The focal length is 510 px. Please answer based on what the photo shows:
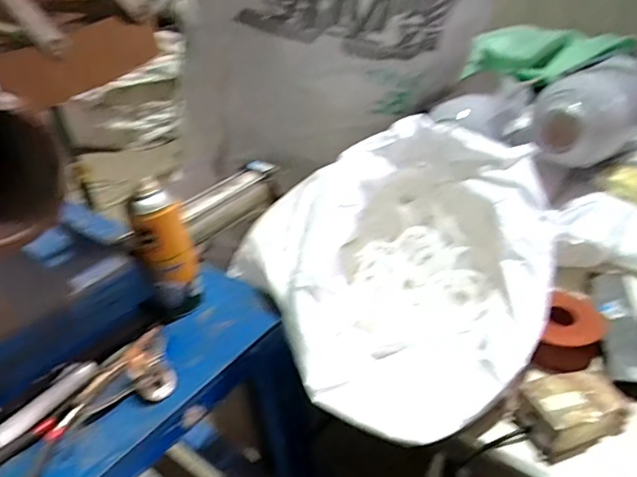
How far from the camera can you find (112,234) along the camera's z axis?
841 mm

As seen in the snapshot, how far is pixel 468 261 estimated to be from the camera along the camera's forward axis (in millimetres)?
699

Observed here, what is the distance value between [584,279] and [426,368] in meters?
0.314

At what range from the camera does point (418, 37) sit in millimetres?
858

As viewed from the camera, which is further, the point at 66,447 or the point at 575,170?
the point at 575,170

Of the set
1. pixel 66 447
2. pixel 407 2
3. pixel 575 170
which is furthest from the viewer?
pixel 575 170

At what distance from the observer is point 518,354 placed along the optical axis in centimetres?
55.8

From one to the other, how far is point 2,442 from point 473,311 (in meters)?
0.525

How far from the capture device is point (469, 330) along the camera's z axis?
23.39 inches

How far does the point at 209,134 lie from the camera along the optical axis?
1.058 meters

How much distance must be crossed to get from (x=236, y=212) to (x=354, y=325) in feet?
0.889

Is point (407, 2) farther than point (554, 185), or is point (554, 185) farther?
point (554, 185)

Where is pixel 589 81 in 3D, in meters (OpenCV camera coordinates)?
(0.480, -0.279, 0.905)

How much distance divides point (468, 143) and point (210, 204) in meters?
0.382

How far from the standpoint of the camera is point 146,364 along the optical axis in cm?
54.5

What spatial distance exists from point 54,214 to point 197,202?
0.937 feet

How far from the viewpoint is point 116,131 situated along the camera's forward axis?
2.648 m

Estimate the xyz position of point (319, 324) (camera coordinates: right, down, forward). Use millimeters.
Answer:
(1, 99, 583)

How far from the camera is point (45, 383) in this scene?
0.557m

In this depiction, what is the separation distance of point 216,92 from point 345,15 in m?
0.309

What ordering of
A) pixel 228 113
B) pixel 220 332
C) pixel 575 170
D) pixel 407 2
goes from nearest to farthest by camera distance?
pixel 220 332 < pixel 407 2 < pixel 575 170 < pixel 228 113

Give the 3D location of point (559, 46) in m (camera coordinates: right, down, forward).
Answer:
(0.855, -0.684, 1.813)

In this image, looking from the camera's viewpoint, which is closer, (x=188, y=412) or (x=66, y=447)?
(x=66, y=447)
